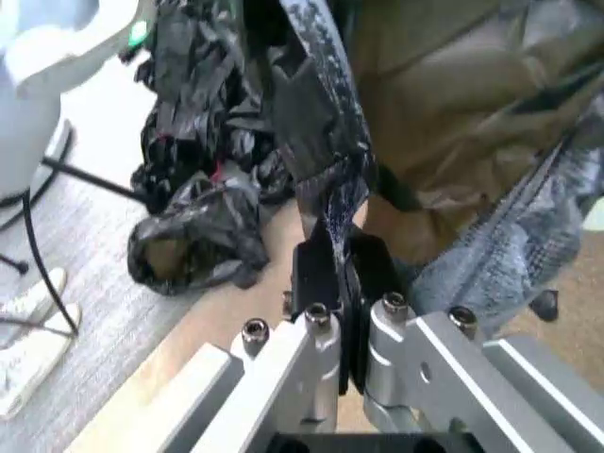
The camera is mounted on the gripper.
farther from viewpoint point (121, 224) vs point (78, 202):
point (78, 202)
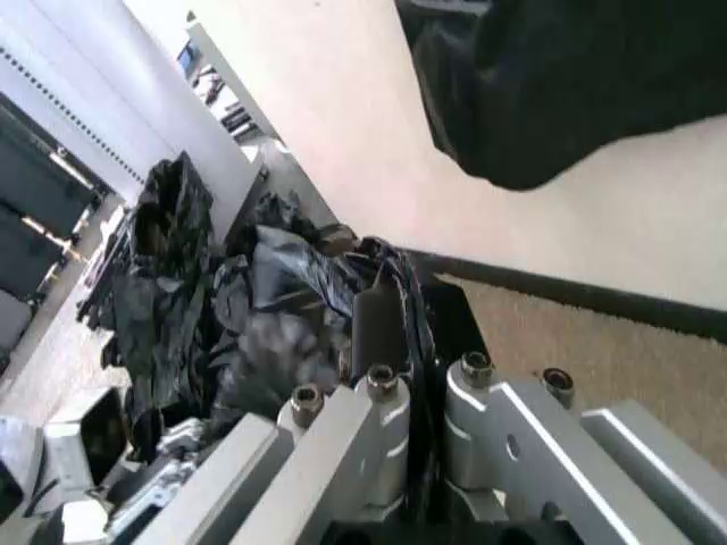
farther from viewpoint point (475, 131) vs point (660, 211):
point (660, 211)
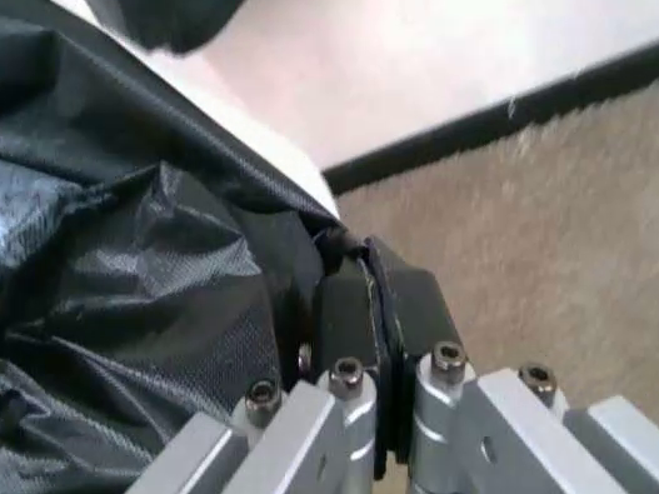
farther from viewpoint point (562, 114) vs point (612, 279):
point (562, 114)
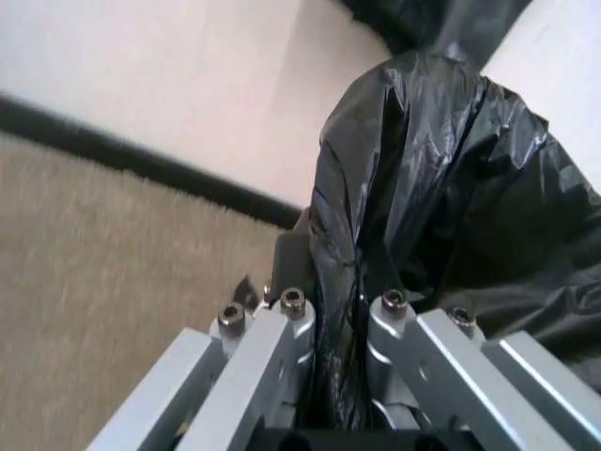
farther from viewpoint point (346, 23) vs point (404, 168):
point (346, 23)
